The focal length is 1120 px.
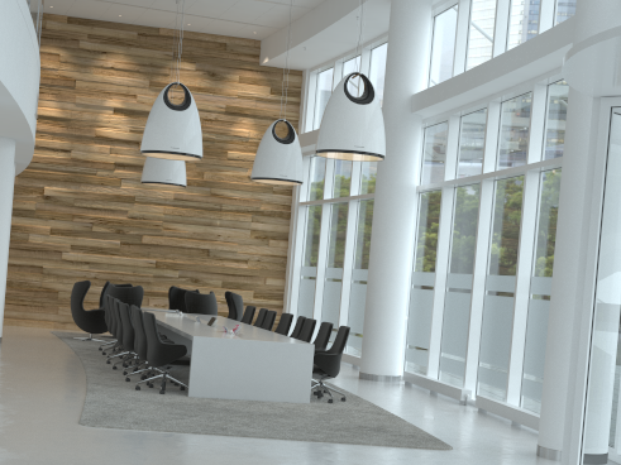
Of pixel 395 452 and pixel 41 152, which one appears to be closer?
pixel 395 452

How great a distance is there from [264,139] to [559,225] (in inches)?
328

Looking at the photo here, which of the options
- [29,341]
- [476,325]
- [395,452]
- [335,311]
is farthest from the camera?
[335,311]

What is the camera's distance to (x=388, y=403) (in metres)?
14.5

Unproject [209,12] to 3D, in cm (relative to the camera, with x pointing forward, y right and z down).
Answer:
(2272, -204, -441)

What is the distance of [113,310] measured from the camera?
709 inches

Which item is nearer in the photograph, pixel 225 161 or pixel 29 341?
pixel 29 341

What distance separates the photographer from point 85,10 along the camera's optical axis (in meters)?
23.5

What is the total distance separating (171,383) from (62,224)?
1029cm

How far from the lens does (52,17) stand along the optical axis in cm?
2404

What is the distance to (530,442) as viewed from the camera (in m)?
11.8

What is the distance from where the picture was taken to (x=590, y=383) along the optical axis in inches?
340

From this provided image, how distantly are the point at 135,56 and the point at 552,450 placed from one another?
53.0ft

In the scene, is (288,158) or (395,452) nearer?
(395,452)

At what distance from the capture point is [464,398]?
15.2 meters

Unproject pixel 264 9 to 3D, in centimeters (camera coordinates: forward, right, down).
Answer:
(2212, -89, -434)

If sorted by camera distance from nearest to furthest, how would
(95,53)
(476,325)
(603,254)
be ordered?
1. (603,254)
2. (476,325)
3. (95,53)

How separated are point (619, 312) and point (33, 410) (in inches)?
229

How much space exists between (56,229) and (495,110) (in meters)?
11.6

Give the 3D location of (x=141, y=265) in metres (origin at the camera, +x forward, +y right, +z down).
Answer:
(24.34, -3.69, 0.73)

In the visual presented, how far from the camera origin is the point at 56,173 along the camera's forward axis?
24.0m

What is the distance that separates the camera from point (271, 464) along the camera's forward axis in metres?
9.07

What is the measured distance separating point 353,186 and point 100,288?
6.19 meters
